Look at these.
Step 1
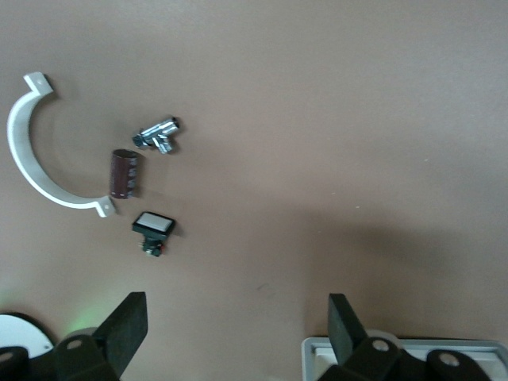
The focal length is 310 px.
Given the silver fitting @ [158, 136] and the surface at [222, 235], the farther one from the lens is the surface at [222, 235].
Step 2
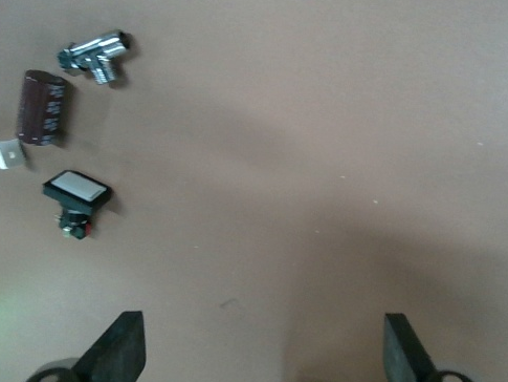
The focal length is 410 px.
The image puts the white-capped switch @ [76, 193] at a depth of 38 cm.
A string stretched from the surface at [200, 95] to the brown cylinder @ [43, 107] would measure 14 cm.
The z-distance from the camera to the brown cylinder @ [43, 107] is 37 cm.
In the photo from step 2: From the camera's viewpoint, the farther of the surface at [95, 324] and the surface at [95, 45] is the surface at [95, 324].
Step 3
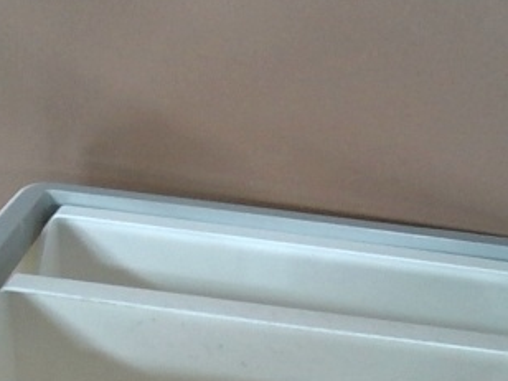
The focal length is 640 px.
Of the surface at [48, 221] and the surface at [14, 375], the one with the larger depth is the surface at [48, 221].
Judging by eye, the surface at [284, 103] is 31 cm from the camera.
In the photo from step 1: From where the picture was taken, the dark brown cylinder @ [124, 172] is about 40 cm away.
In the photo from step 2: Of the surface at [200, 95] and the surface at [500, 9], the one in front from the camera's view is the surface at [500, 9].
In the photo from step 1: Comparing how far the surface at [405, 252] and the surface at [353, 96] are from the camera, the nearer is the surface at [353, 96].
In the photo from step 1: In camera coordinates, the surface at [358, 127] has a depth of 36 cm.
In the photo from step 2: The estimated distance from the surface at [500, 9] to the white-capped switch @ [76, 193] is 38 cm.
